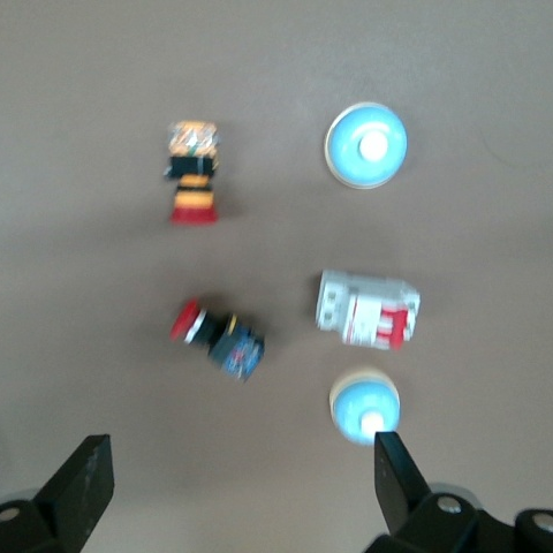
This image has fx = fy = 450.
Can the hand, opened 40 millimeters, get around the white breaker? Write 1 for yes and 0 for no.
0
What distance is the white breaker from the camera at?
Somewhere near 333 millimeters.
